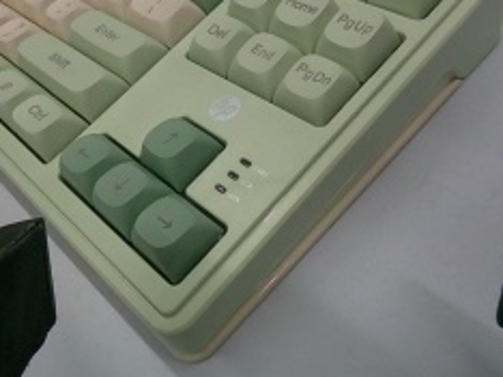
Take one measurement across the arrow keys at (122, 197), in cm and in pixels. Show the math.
Real size: about 1.7 cm
Endpoints: (102, 217), (149, 172)
Size in the image = sqrt((149 - 102)^2 + (217 - 172)^2) = 65 px
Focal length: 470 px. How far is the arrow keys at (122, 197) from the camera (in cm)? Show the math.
Distance from the camera = focal length * real size / size in the image = 470 * 1.7 / 65 = 12.3 cm
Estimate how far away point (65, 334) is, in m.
0.137
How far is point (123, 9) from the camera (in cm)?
17.0
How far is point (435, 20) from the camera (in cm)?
13.4
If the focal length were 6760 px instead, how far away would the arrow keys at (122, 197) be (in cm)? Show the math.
Distance from the camera = focal length * real size / size in the image = 6760 * 1.7 / 65 = 176.8 cm
